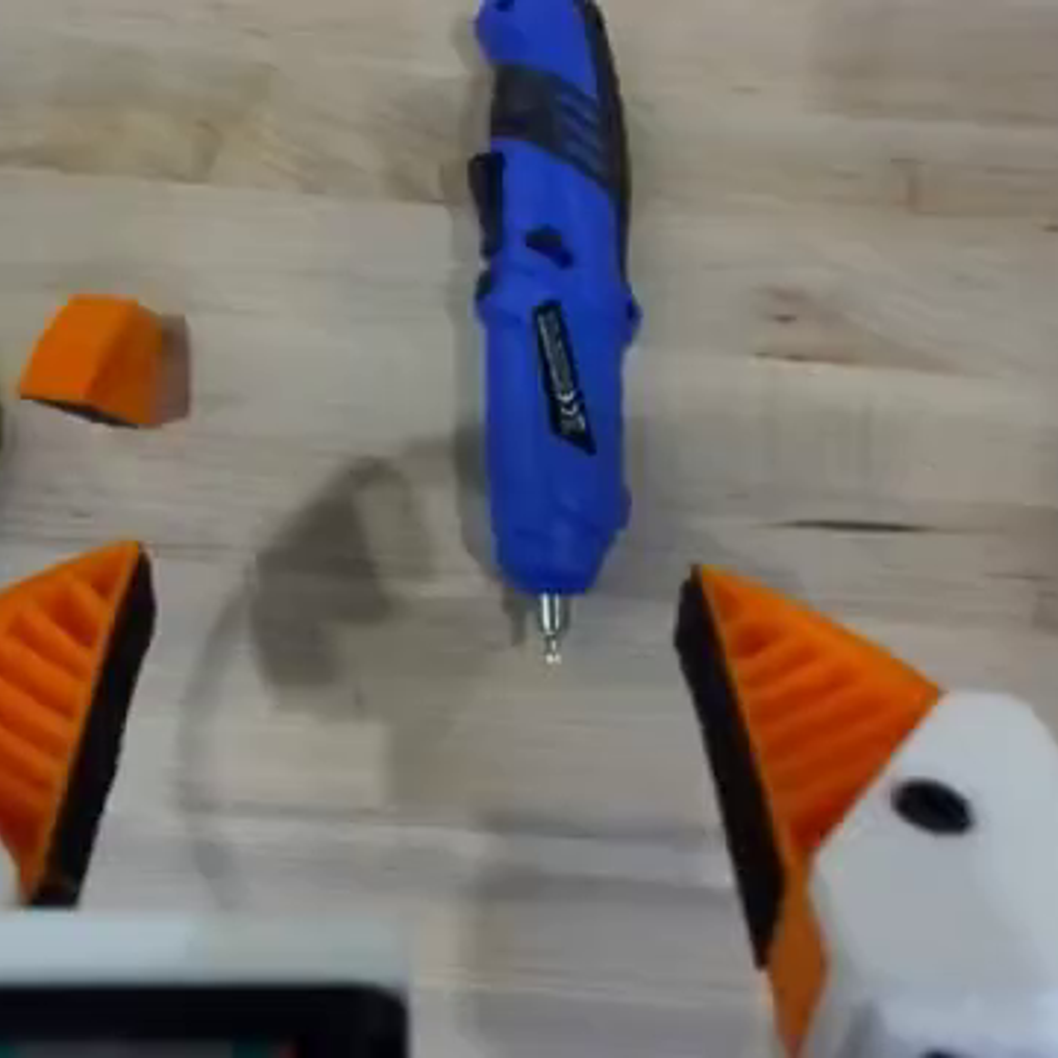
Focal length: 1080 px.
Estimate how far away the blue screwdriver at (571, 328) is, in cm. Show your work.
Real span ≈ 5.1 cm
Edges: (487, 334), (636, 325)
Span in the image = sqrt((636 - 487)^2 + (334 - 325)^2) = 149 px
Distance from the camera = focal length * real span / span in the image = 1080 * 5.1 / 149 = 37.0 cm
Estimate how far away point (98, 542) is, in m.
0.389
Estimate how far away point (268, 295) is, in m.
0.390
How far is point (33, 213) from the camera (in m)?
0.389
